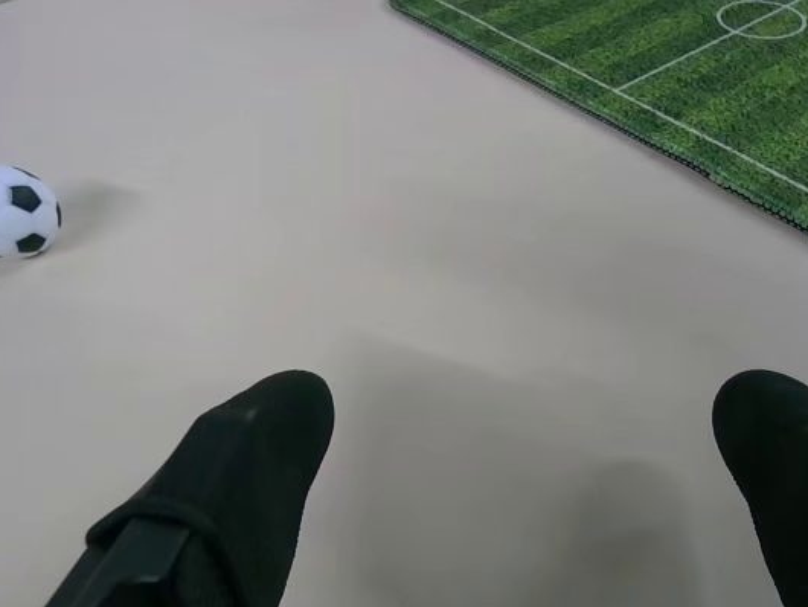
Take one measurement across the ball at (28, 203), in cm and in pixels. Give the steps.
Physical span ~ 2.2 cm
Edges: (28, 173), (28, 256)
Span in the image = 256 - 173 = 83 px
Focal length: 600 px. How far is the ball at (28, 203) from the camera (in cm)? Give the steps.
Distance = focal length * physical span / span in the image = 600 * 2.2 / 83 = 15.9 cm
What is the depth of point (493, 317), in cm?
14.3
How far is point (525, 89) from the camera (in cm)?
21.5
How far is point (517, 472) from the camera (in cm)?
11.7
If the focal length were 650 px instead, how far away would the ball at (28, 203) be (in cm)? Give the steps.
Distance = focal length * physical span / span in the image = 650 * 2.2 / 83 = 17.2 cm
